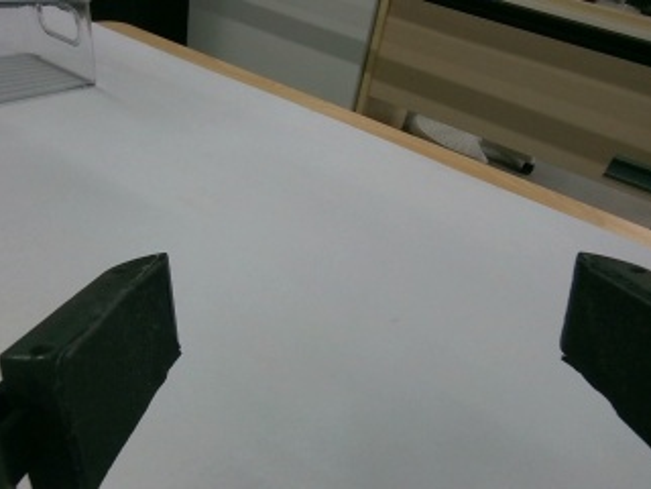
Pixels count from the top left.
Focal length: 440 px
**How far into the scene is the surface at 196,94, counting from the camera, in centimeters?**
43.6 cm

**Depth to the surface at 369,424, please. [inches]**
7.3 in

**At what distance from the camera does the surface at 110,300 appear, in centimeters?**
7.2 cm

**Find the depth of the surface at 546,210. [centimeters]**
37.6 cm

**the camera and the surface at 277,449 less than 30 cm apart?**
yes

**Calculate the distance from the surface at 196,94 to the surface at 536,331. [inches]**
14.4 in

